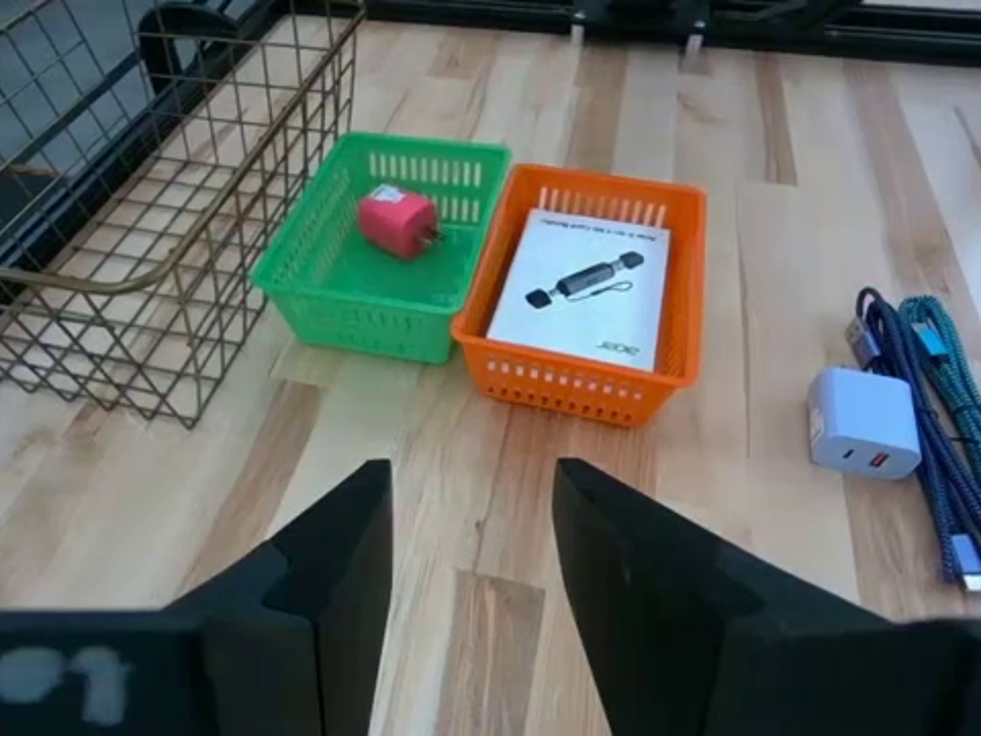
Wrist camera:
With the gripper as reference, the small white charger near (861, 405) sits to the right.
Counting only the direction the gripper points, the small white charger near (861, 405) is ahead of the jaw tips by 8 in.
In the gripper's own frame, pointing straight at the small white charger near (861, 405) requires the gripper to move down.
